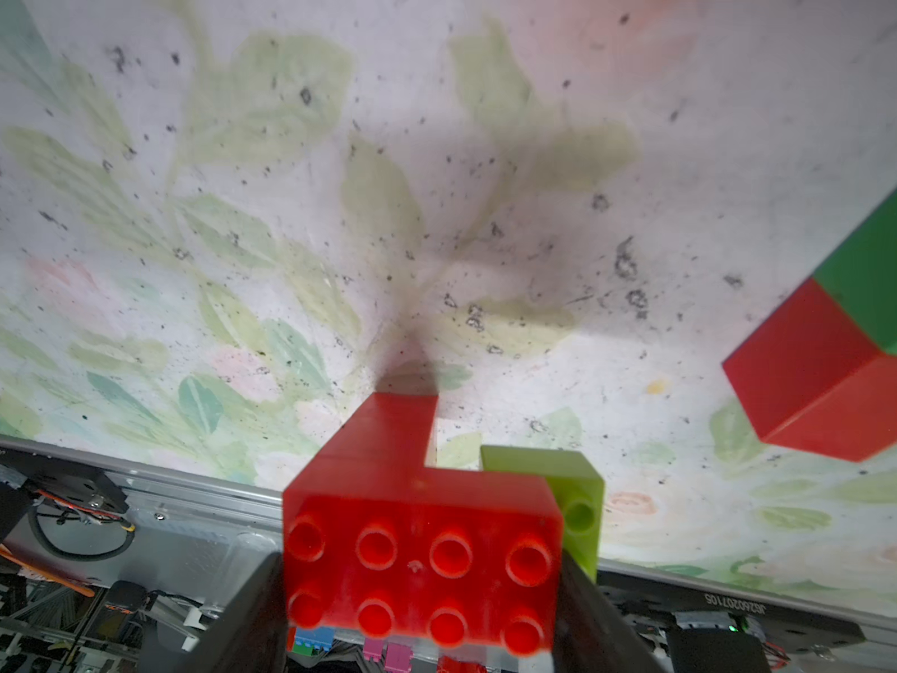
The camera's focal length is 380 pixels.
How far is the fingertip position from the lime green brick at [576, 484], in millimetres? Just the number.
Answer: 50
